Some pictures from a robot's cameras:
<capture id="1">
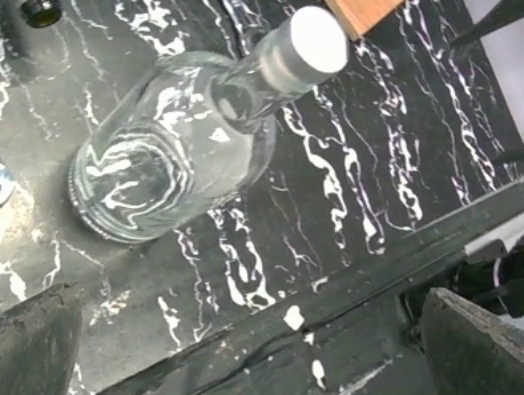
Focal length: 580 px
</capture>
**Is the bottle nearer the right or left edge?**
Left.

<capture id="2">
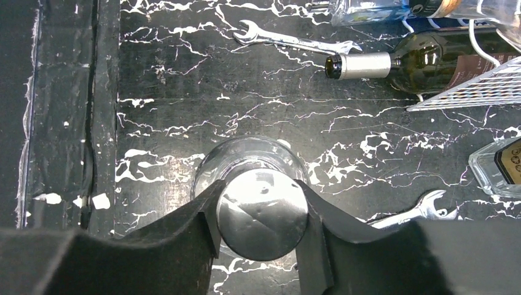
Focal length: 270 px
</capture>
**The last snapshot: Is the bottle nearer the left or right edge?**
Right.

